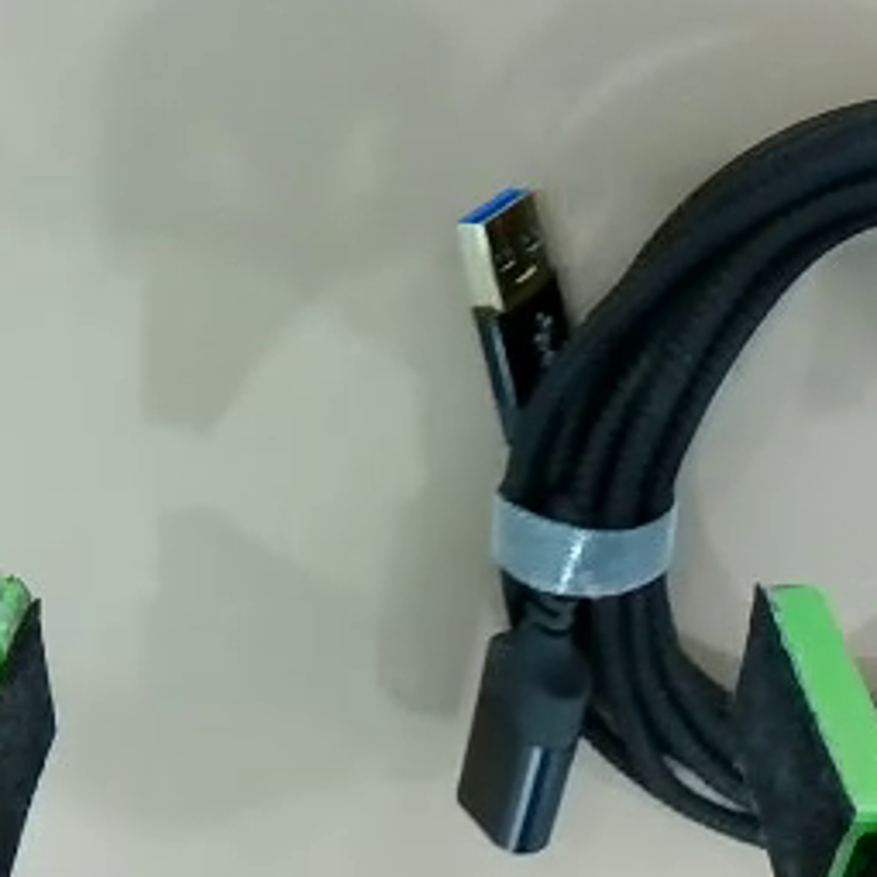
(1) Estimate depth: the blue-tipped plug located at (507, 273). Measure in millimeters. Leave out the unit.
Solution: 159
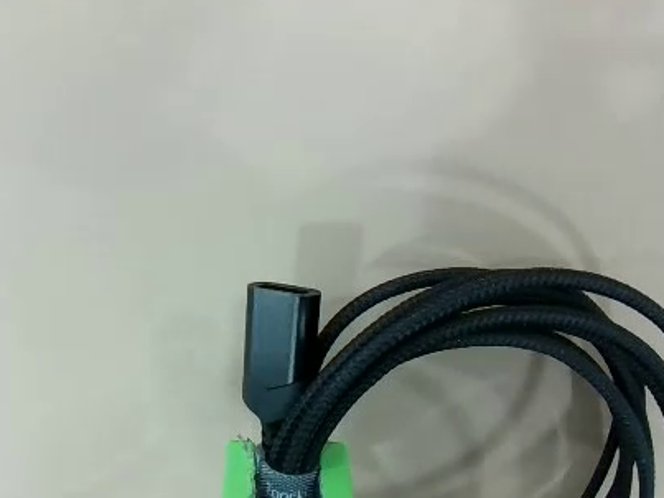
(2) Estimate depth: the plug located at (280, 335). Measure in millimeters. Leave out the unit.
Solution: 131
